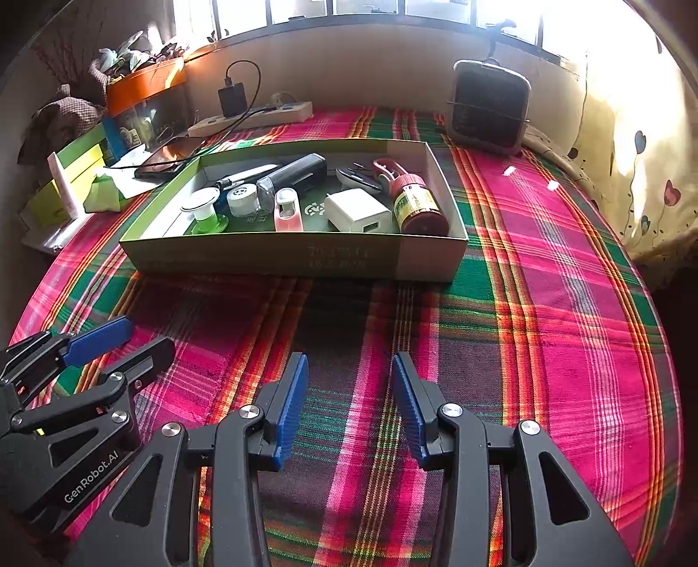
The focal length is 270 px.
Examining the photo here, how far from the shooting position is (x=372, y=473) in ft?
0.31

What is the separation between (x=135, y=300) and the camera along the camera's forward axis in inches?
6.29

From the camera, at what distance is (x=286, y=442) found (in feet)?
0.24

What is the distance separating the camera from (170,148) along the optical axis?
33.0 centimetres

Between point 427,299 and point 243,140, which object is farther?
point 243,140

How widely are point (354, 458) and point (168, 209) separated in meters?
0.25

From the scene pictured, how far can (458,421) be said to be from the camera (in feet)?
0.23

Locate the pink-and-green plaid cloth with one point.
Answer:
(545,327)

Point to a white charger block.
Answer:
[358,214]

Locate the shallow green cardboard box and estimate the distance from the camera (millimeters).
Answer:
(296, 257), 153 millimeters

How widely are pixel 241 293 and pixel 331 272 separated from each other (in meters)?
0.06

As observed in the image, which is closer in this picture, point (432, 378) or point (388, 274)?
point (432, 378)

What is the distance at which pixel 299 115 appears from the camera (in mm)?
388

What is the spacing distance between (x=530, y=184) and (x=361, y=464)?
1.118 feet

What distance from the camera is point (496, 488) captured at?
0.08m

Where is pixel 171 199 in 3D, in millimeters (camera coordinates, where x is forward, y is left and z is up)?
(207, 169, 89)

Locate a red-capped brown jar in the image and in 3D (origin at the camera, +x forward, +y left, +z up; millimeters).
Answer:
(418, 204), at (158, -45, 55)

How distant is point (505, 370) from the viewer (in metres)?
0.12

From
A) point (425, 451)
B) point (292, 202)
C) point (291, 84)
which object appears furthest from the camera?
point (291, 84)

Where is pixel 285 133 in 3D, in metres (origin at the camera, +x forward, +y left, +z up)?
(0.355, 0.095, 0.245)

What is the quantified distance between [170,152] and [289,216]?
337mm
